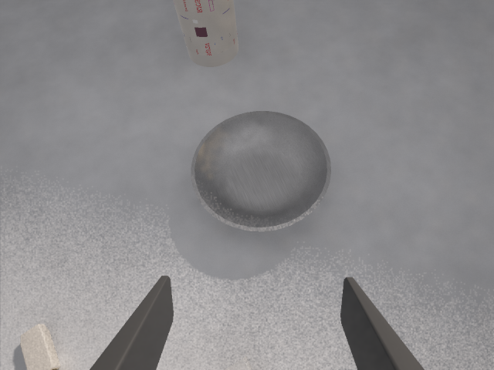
[INFO] gripper move toward the plug at x=38, y=349: Left: 5.7 in, then down: 4.1 in, then forward: 3.1 in.
[INFO] Wrist camera up/down from the gripper's centerline toward the surface at x=471, y=139: Up.
[INFO] the surface at x=471, y=139 side relative to gripper (left/right): Right.
[INFO] remaining TCP advance to the bowl at x=261, y=171: 6.8 in.
